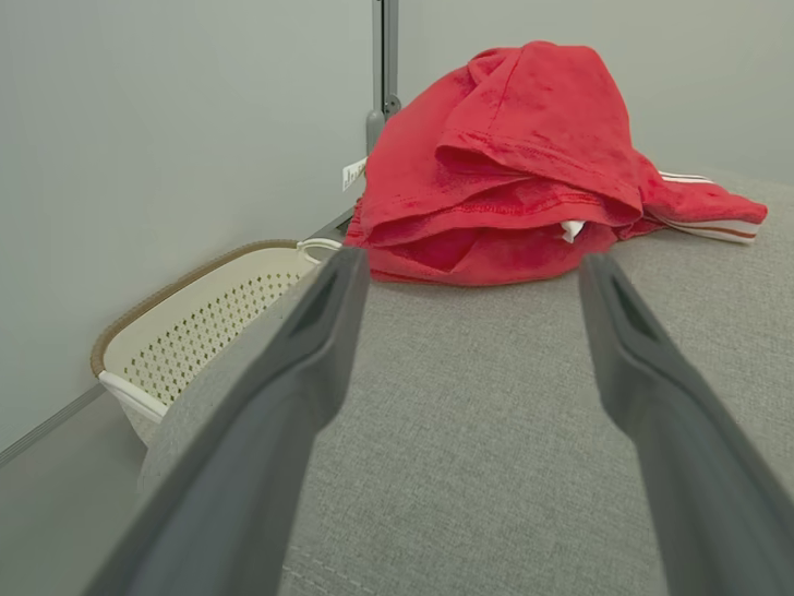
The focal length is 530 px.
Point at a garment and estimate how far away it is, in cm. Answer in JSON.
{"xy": [512, 170], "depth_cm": 30.8}
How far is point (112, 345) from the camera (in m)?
0.567
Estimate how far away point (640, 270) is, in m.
0.358
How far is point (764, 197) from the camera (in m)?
0.471
